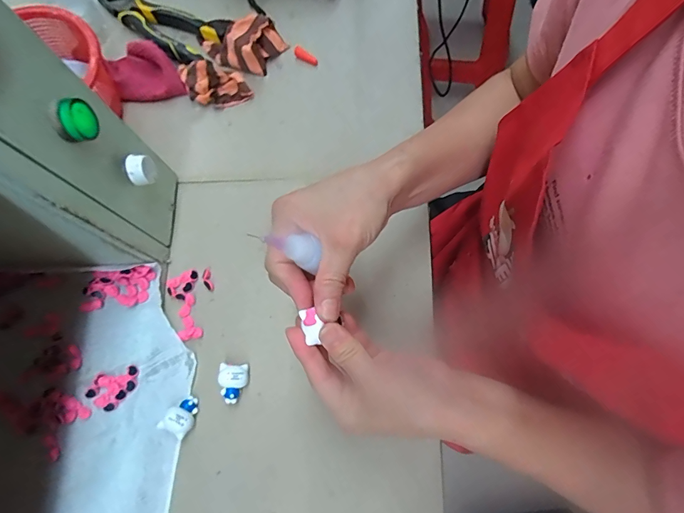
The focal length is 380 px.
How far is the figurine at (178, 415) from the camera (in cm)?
34.7
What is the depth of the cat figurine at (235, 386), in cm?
35.8
